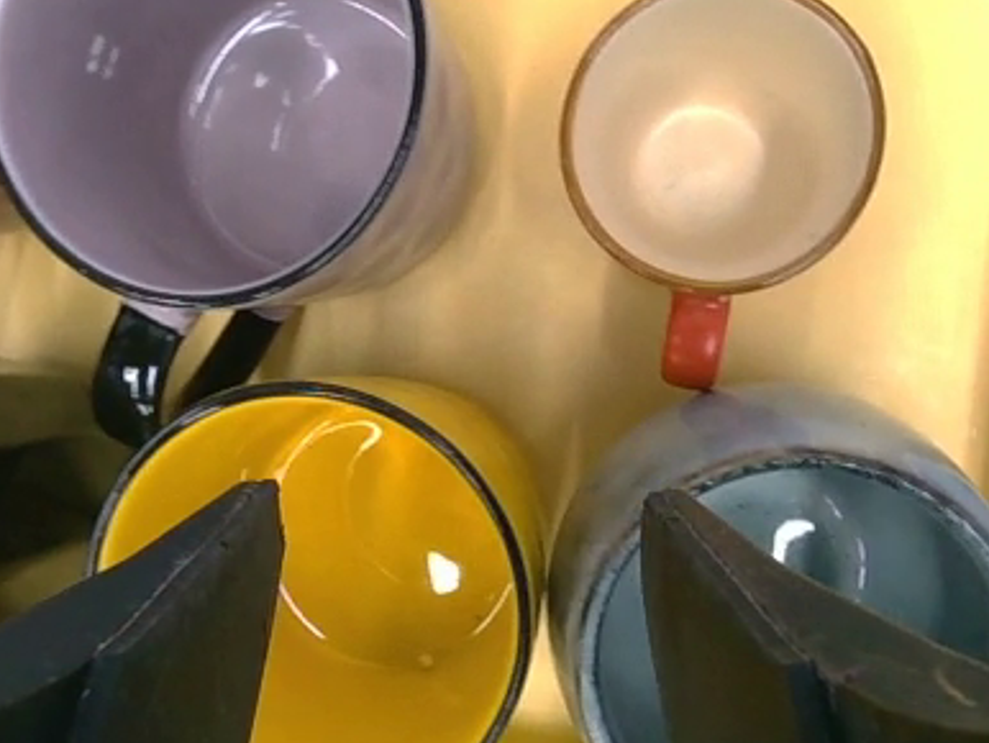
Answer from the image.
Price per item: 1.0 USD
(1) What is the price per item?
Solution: The price per item is 1.0 USD.
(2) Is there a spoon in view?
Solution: No, there's no spoon.
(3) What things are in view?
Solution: Four mugs, two dark gripper fingers, a yellow surface
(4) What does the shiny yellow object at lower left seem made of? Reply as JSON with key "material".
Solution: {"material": "glazed ceramic"}
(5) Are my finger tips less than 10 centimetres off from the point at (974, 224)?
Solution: No.
